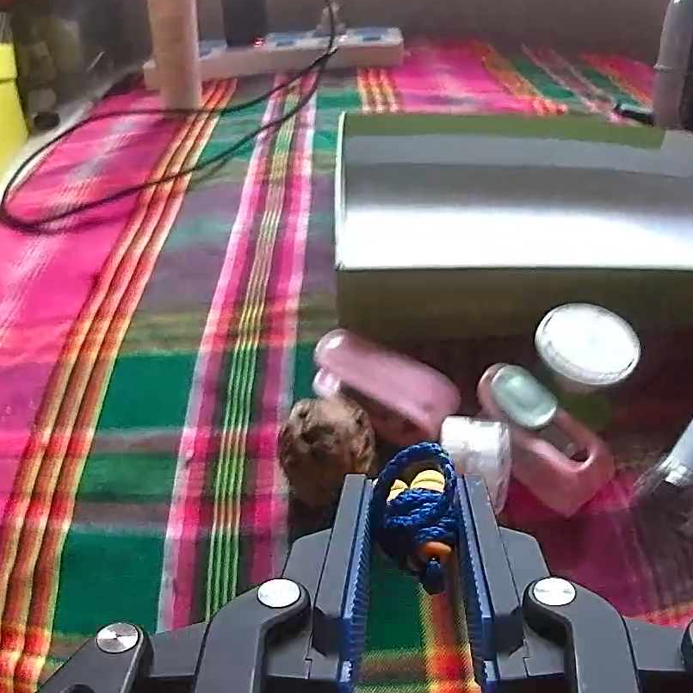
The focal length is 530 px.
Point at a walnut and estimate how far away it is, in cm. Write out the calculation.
Pixel: (328, 436)
Edges: (321, 399), (331, 498)
Span in pixels = sqrt((331 - 321)**2 + (498 - 399)**2) = 100 px
Actual span ~ 2.8 cm
Distance from the camera = focal length * actual span / span in pixels = 530 * 2.8 / 100 = 14.8 cm
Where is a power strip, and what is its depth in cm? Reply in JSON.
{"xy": [285, 52], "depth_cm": 42.5}
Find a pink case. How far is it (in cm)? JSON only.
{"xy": [553, 475], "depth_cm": 14.4}
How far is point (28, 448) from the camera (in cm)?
15.9
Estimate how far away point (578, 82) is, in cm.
46.2
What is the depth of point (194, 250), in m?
0.241
